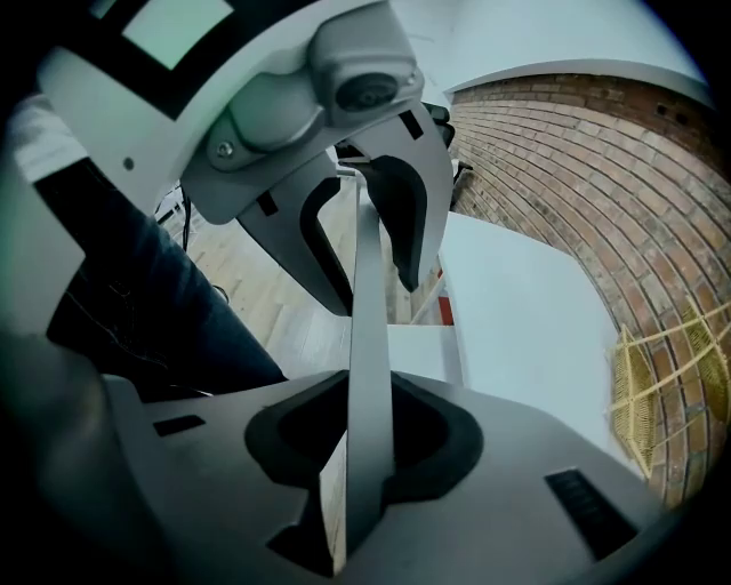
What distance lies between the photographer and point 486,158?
35.56 inches

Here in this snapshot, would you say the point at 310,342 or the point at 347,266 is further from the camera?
the point at 347,266

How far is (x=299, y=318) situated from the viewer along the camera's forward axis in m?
0.95

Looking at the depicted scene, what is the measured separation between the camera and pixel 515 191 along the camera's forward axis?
2.211 ft

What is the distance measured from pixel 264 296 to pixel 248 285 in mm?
176

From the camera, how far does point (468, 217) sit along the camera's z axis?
0.37 meters

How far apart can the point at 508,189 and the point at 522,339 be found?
1010 millimetres

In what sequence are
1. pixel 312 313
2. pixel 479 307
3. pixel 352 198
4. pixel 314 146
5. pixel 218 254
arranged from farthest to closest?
pixel 352 198
pixel 218 254
pixel 312 313
pixel 479 307
pixel 314 146

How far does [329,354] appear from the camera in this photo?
0.85 meters

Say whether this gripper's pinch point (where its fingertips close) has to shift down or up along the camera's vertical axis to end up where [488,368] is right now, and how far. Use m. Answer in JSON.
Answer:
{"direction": "down", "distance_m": 0.032}

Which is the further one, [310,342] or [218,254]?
[218,254]

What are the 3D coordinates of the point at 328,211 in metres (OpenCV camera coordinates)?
(-0.409, -0.817, 1.719)

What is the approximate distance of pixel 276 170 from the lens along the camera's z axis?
59mm

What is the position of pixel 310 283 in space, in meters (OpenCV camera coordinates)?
(-0.034, -0.003, 0.100)

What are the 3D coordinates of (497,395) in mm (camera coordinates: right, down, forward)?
(133, 109, 137)

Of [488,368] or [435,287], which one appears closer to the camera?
[488,368]

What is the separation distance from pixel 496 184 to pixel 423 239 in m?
1.22

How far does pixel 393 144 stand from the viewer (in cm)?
6.5

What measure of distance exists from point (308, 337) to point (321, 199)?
915mm

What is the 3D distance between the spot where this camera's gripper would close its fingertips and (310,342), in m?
0.85

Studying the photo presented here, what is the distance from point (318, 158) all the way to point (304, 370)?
907 mm

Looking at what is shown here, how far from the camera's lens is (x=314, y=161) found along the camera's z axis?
2.46 inches

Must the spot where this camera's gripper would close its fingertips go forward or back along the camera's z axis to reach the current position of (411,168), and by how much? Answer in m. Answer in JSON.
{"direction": "back", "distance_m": 0.032}

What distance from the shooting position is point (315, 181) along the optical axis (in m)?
0.07

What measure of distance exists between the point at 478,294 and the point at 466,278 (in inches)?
1.20

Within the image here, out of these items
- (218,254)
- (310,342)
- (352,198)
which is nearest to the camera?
(310,342)

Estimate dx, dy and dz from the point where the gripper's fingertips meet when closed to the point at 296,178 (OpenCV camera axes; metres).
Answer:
(-0.023, -0.101, -0.042)
